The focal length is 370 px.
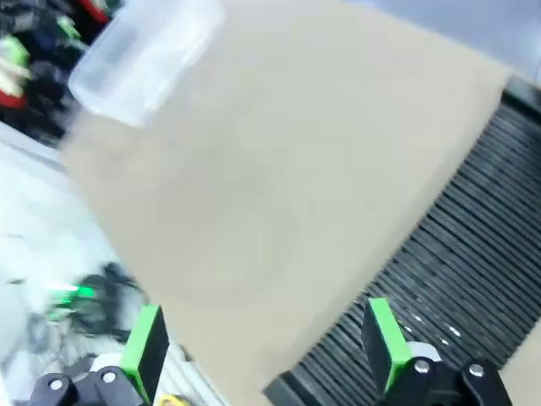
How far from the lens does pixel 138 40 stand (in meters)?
0.75

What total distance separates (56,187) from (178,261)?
1.57 meters

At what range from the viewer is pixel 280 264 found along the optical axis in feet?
1.56

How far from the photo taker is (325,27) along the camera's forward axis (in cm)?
57.3

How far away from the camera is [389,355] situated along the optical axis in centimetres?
11.6

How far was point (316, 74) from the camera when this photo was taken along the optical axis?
21.57 inches

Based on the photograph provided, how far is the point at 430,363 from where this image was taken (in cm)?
10.8

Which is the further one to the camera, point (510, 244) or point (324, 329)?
point (324, 329)

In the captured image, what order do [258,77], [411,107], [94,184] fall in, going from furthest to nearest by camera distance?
[94,184], [258,77], [411,107]

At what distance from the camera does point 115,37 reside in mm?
703

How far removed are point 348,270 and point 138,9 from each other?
0.69 m

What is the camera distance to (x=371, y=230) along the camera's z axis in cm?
43.5

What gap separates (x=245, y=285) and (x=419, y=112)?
1.069ft

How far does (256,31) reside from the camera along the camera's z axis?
642mm

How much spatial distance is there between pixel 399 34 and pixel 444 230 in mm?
314

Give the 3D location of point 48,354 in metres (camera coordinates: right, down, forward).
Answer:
(-0.581, 0.399, 0.799)

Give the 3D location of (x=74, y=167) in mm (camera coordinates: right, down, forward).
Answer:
(-451, -84, 773)

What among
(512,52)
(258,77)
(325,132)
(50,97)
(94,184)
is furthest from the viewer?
(50,97)

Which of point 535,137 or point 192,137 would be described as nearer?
point 535,137

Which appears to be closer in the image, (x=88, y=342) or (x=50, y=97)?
(x=88, y=342)

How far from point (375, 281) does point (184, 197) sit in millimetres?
332

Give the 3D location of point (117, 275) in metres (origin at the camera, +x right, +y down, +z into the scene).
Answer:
(-0.333, 0.160, 0.756)

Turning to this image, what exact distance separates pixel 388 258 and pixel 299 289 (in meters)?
0.12
